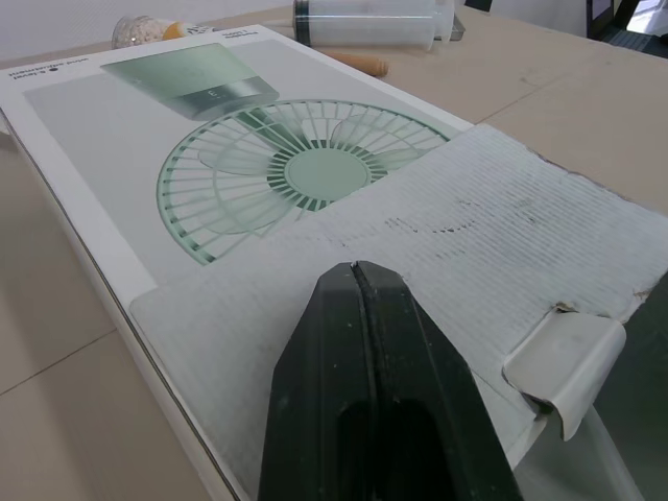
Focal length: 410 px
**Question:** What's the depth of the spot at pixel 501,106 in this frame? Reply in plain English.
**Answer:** About 15.0 inches from the camera.

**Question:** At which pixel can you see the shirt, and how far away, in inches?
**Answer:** No shirt in view, so I can't say.

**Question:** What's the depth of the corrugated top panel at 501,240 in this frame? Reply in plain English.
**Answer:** About 4.8 inches.

